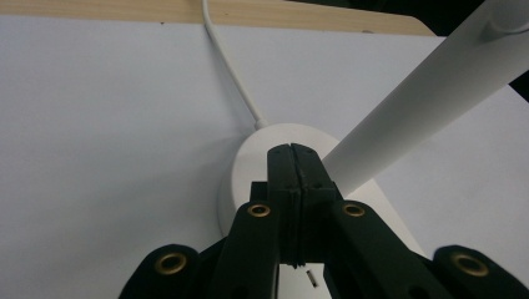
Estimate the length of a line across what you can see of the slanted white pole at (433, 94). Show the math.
Actual size ≈ 2.1 cm
Edges: (412, 72), (456, 118)
Apparent size = √((456 − 412)² + (118 − 72)²) = 64 px
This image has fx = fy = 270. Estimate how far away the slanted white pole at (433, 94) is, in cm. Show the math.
Depth = focal length × actual size ÷ apparent size = 270 × 2.1 ÷ 64 = 8.9 cm
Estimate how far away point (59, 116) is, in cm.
15.5
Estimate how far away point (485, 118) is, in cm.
37.3
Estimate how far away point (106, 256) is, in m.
0.127
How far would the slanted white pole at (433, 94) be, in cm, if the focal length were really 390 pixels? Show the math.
Depth = focal length × actual size ÷ apparent size = 390 × 2.1 ÷ 64 = 12.8 cm
